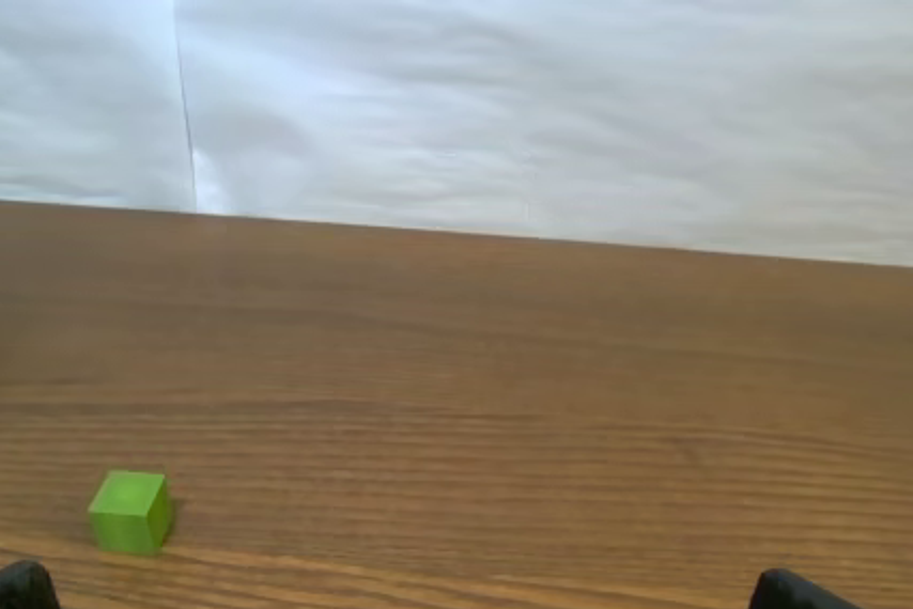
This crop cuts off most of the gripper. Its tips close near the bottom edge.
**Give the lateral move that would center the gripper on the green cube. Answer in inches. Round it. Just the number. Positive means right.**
-5

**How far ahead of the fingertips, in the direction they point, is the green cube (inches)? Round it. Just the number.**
7

